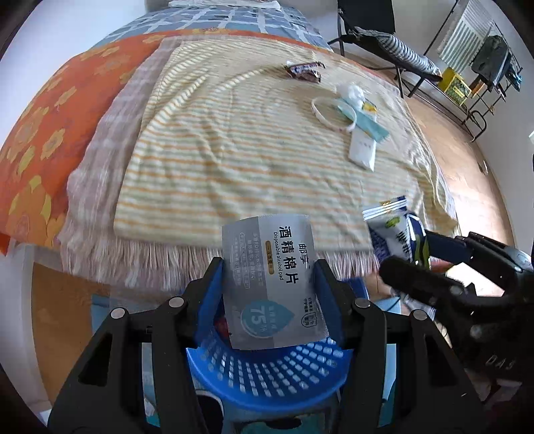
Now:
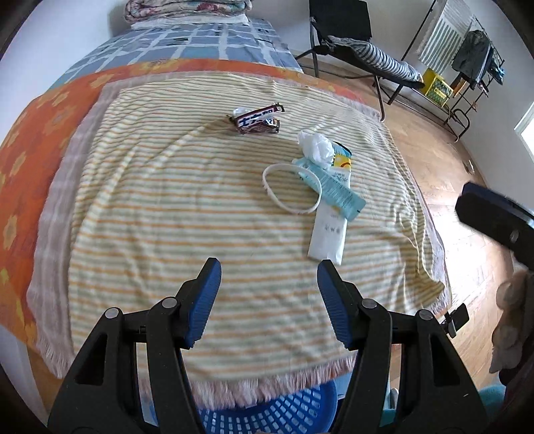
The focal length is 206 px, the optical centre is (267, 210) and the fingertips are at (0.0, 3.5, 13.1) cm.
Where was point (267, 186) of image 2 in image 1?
[315, 108]
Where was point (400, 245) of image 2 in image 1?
[418, 178]
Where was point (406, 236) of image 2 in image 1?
[422, 173]
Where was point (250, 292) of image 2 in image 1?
[307, 173]
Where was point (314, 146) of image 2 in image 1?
[349, 89]
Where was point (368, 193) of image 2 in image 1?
[390, 137]
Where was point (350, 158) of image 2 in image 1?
[376, 110]
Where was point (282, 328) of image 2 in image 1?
[331, 207]
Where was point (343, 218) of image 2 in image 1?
[372, 139]
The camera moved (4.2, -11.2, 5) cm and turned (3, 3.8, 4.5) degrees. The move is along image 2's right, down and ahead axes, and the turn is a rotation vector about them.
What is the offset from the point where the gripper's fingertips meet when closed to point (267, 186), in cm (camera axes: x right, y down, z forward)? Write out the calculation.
In image 1: (315, 108)
Lens distortion: too large to triangulate
Estimated depth: about 24.1 cm
Right of the camera = (x - centre x) * depth / focal length = (267 - 267) * 24.1 / 206 = 0.0 cm
Down from the camera = (y - centre y) * depth / focal length = (186 - 210) * 24.1 / 206 = -2.8 cm
Offset = (right, down, depth) - fingertips = (0.0, -2.8, 24.1) - (0.0, 3.5, 13.1) = (0.0, -6.3, 11.0) cm
Is that point where the fingertips would close? no
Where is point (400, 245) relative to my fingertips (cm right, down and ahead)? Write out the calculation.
In image 1: (418, 178)
Lens distortion: too large to triangulate
Estimated depth: about 25.7 cm
Right of the camera: about 19.7 cm
Down from the camera: about 5.2 cm
Offset = (right, down, depth) - fingertips = (19.7, 5.2, 25.7) - (0.0, 3.5, 13.1) = (19.7, 1.7, 12.6) cm
Is that point where the fingertips would close? no
